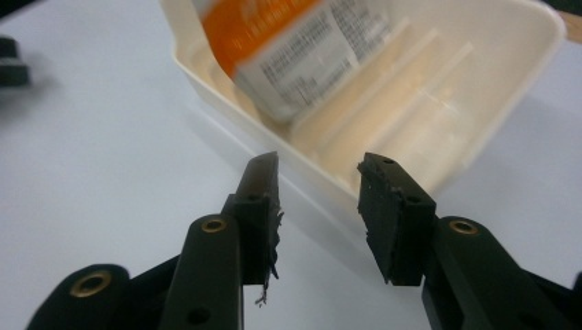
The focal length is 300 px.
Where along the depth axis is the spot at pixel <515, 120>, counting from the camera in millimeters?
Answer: Approx. 238 millimeters
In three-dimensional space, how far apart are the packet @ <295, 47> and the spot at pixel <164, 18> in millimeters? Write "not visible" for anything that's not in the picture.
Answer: Approx. 280 millimeters
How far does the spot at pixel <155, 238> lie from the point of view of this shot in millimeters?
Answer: Approx. 220 millimeters
